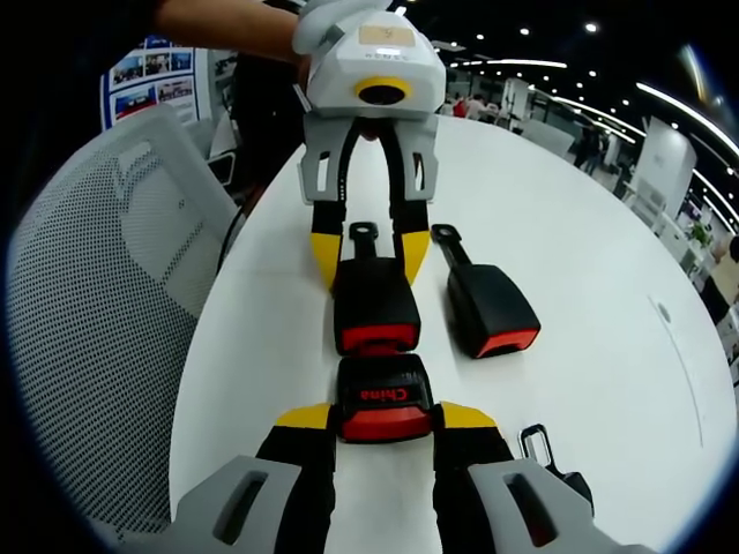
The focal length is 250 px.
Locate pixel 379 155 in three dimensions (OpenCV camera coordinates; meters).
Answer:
(0.006, -0.269, 0.457)

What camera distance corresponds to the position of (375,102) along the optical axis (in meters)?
0.113

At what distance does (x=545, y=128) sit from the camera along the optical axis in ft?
3.316

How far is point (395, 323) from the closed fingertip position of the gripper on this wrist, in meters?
0.043

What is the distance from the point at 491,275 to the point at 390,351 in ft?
0.324

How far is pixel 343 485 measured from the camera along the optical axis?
10.0 centimetres

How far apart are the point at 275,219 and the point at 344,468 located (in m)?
0.263

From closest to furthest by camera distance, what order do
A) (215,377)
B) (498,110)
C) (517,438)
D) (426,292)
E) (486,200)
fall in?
1. (517,438)
2. (215,377)
3. (426,292)
4. (486,200)
5. (498,110)

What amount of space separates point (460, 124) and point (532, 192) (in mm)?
884

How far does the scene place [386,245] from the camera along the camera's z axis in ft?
0.788

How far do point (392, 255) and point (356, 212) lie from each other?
3.44 inches

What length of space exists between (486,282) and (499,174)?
40.4cm

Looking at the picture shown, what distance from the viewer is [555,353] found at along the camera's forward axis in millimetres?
158

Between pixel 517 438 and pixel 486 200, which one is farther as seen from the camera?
pixel 486 200

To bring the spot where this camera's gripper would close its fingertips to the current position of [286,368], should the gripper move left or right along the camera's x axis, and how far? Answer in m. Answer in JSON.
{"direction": "left", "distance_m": 0.063}

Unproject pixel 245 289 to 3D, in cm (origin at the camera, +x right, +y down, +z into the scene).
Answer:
(-11.5, 0.3, 19.3)

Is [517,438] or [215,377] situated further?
[215,377]

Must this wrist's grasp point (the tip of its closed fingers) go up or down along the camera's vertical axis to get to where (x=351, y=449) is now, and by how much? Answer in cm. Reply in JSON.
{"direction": "down", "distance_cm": 3.1}

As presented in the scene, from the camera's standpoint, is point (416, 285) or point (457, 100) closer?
point (416, 285)

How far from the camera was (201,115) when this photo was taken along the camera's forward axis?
1.193 m

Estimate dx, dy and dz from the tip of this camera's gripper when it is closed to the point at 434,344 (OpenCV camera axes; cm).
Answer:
(3.7, -2.0, 4.1)

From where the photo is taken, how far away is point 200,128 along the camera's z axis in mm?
1163

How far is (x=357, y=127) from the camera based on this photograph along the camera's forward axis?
151mm

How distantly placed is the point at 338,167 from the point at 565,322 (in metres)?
0.236

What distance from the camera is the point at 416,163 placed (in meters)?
0.165

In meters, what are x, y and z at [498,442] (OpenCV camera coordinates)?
(0.043, 0.055, 0.065)

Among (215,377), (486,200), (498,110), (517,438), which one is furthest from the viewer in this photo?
(498,110)
